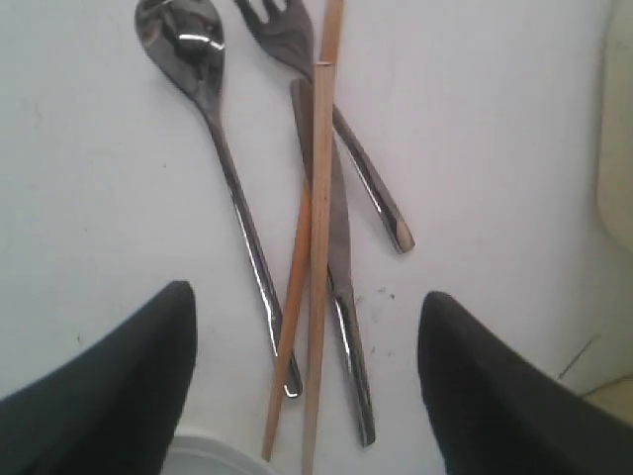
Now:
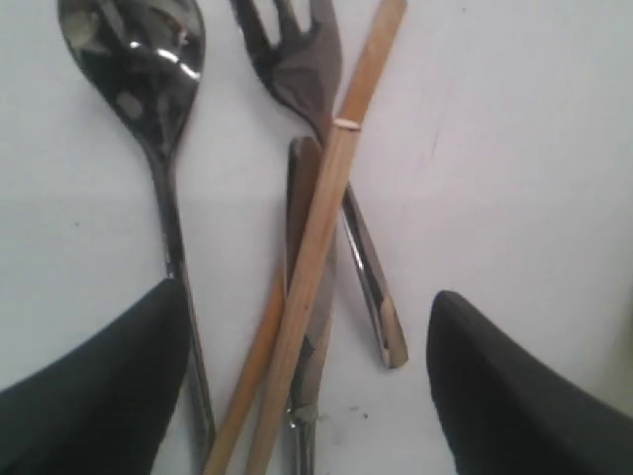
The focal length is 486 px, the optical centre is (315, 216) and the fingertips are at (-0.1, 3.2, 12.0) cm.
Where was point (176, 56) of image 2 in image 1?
[207, 38]
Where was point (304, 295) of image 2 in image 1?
[321, 190]
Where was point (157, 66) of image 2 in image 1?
[197, 47]
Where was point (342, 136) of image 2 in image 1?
[321, 70]
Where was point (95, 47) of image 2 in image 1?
[161, 42]
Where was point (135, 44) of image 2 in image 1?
[183, 35]
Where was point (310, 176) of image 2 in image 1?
[308, 107]
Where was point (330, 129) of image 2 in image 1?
[314, 69]
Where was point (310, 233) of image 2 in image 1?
[316, 144]
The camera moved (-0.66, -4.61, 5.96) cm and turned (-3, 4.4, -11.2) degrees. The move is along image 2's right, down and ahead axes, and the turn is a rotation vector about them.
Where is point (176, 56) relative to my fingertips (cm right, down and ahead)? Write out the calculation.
In image 1: (207, 38)
Lens distortion: small
Corrected for the turn = (207, 38) rotated by (3, -4.4, 11.2) degrees = (205, -17)
Parallax in y = -17 - 56 = -73 px
Pixels from centre = -17 - 216 = -233 px
Depth = (focal length × move down - pixels from centre × move ahead) / parallax = (486 × (-4.61) - (-233) × 5.96) / (-73) = (-2240.46 - (-1388.68)) / (-73) = -851.78 / (-73) = 11.7 cm
Right of the camera = (x - centre x) × depth / focal length = (176 - 315) × 11.7 / 486 = -3.3 cm
Down from the camera = (y - centre y) × depth / focal length = (56 - 216) × 11.7 / 486 = -3.9 cm
Offset = (right, down, depth) - fingertips = (-3.3, -3.9, 11.7) - (-0.1, 3.2, 12.0) = (-3.2, -7.1, -0.3) cm
Would the fingertips close on that exact spot? no
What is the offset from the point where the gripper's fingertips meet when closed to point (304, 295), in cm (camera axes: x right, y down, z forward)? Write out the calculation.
In image 1: (321, 190)
Lens distortion: small
Corrected for the turn = (321, 190) rotated by (3, -4.4, 11.2) degrees = (291, 162)
Parallax in y = 162 - 295 = -133 px
Pixels from centre = 162 - 216 = -54 px
Depth = (focal length × move down - pixels from centre × move ahead) / parallax = (486 × (-4.61) - (-54) × 5.96) / (-133) = (-2240.46 - (-321.84)) / (-133) = -1918.62 / (-133) = 14.4 cm
Right of the camera = (x - centre x) × depth / focal length = (304 - 315) × 14.4 / 486 = -0.3 cm
Down from the camera = (y - centre y) × depth / focal length = (295 - 216) × 14.4 / 486 = 2.3 cm
Offset = (right, down, depth) - fingertips = (-0.3, 2.3, 14.4) - (-0.1, 3.2, 12.0) = (-0.2, -0.9, 2.4) cm
Would the fingertips close on that exact spot? no
